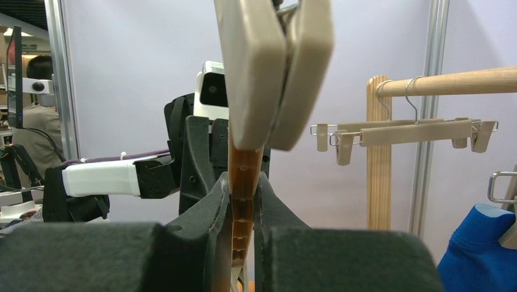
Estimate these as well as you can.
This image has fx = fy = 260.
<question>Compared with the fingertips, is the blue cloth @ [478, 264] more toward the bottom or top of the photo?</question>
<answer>The blue cloth @ [478, 264] is nearer the bottom of the photo than the fingertips.</answer>
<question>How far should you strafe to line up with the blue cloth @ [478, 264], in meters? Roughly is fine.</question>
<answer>0.15 meters right, roughly.</answer>
